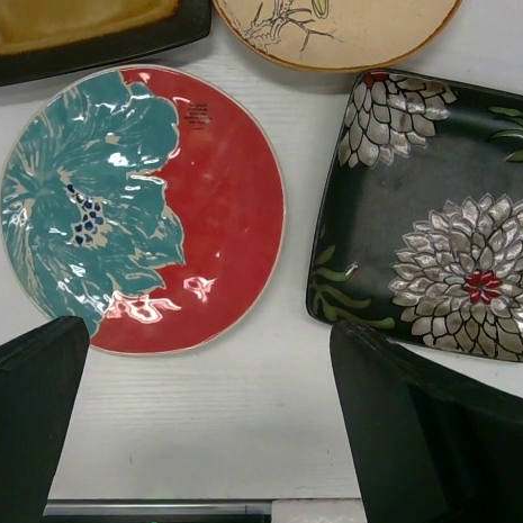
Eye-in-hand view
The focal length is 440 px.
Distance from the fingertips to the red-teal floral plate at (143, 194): 21 cm.
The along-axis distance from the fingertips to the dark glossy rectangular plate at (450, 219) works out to 17 cm.
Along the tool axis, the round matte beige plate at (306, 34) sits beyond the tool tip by 27 cm.
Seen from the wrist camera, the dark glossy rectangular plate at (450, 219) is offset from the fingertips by 18 cm right.
